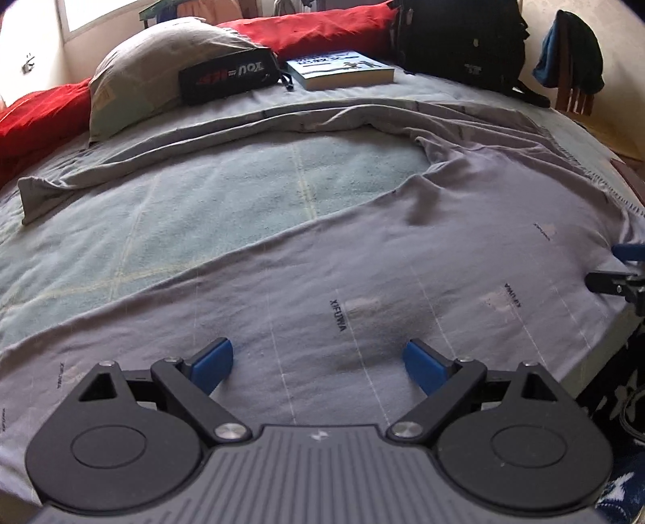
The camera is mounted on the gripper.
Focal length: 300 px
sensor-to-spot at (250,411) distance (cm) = 13.1
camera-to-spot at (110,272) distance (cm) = 19.8
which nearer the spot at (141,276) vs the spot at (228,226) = spot at (141,276)
